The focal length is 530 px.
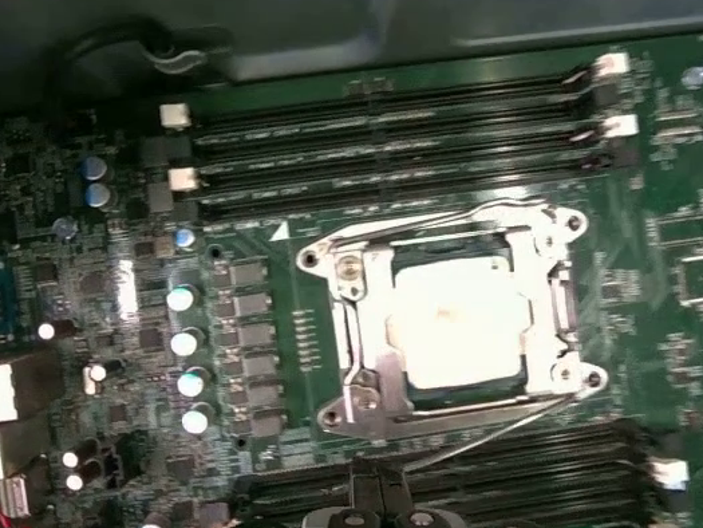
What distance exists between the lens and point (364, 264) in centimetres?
17.9

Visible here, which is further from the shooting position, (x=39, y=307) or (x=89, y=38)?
(x=39, y=307)

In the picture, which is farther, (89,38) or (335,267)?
(335,267)

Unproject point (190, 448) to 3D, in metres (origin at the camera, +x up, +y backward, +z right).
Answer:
(-0.064, -0.181, -0.056)

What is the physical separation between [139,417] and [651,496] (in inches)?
6.89

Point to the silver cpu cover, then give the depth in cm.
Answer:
(557, 306), 18.3 cm

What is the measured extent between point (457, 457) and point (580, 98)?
5.14 inches

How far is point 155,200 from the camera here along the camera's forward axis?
0.575ft

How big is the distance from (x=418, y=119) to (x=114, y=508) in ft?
0.560

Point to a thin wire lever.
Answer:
(477, 444)

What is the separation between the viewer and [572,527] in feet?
0.598

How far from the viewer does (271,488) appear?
0.180m

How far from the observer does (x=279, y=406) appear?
17.9 cm

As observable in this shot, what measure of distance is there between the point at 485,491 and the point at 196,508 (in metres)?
0.101

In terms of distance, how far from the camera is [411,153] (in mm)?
184

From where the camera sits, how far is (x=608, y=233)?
19.0 centimetres

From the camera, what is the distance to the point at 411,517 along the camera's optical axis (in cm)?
11.1

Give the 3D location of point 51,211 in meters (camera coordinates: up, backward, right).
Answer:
(0.018, -0.179, -0.103)

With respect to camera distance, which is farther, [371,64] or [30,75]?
[371,64]
